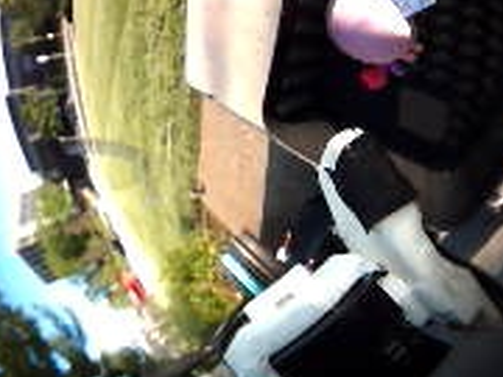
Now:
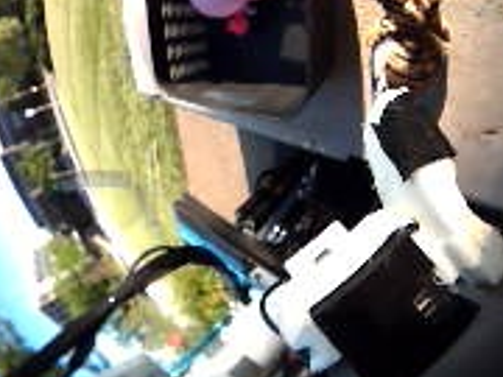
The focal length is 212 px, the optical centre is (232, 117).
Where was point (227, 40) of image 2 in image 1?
[346, 82]
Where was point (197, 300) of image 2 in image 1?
[184, 285]
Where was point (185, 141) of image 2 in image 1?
[206, 128]
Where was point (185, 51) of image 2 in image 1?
[297, 81]
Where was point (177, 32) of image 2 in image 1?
[296, 57]
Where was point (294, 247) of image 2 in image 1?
hidden
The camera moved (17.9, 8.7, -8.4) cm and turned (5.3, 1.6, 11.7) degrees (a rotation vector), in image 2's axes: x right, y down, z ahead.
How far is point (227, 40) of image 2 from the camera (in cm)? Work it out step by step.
Same point in image 1: (346, 82)
Lens distortion: too large to triangulate
Depth by eye ≈ 41.8 cm
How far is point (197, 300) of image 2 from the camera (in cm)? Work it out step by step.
Same point in image 1: (184, 285)
Lens distortion: too large to triangulate
Depth by eye ≈ 151.8 cm
